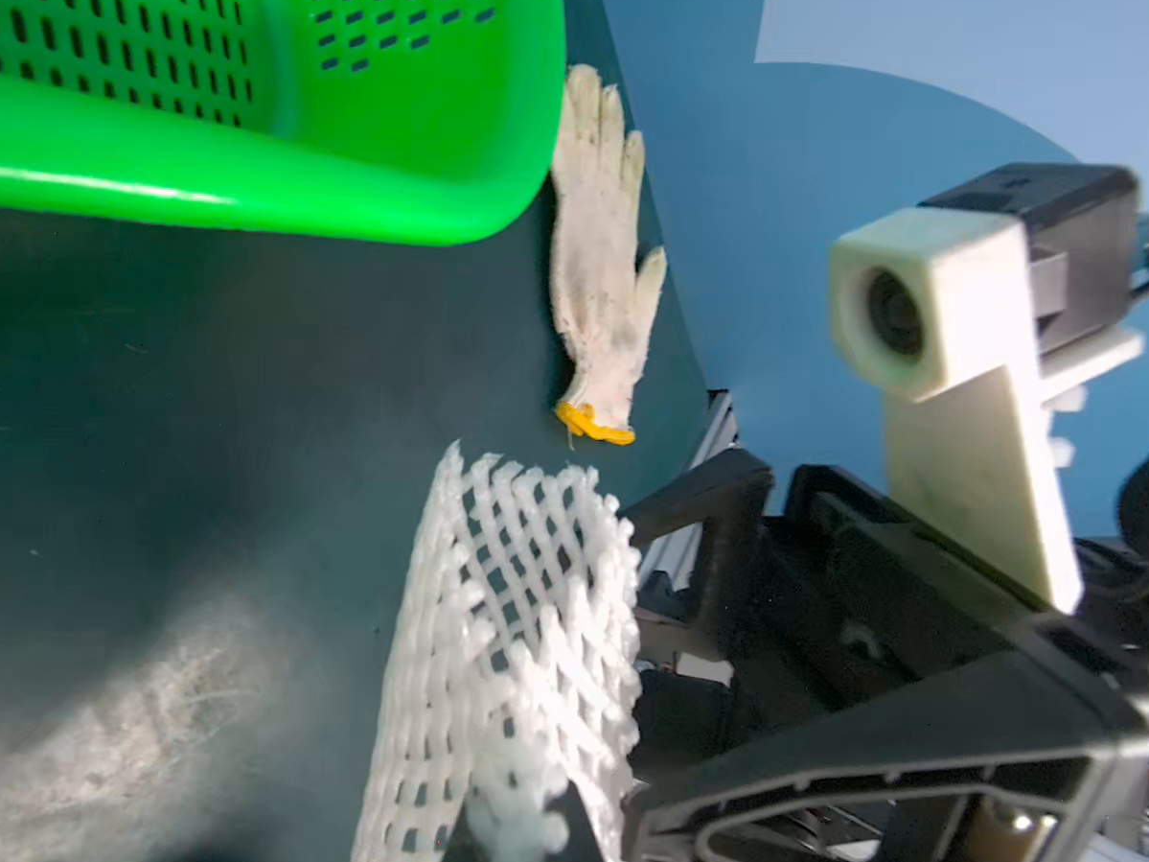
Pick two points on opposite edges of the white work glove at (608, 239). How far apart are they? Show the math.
True size ≈ 21.0 cm
Edge pixels: (605, 440), (611, 86)
Size in pixels = sqrt((611 - 605)^2 + (440 - 86)^2) = 354 px
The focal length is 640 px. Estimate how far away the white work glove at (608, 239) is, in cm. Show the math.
Distance from the camera = focal length * true size / size in pixels = 640 * 21.0 / 354 = 38.0 cm
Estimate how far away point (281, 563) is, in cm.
22.1
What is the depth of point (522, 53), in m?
0.186
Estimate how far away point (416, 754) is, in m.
0.110
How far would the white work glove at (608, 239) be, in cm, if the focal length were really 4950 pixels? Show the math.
Distance from the camera = focal length * true size / size in pixels = 4950 * 21.0 / 354 = 293.6 cm
